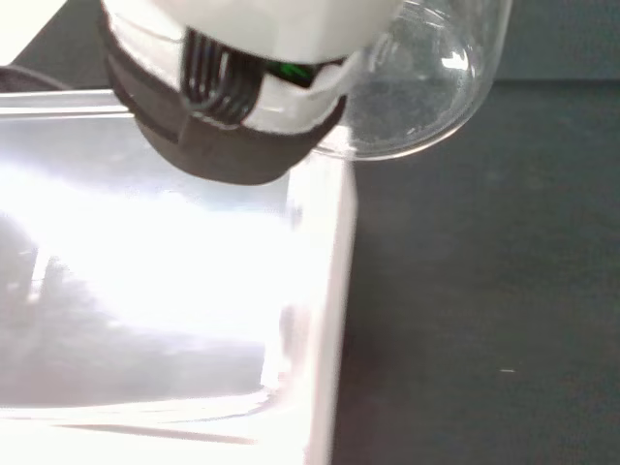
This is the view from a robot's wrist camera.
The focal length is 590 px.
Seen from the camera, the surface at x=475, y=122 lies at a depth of 358 mm.
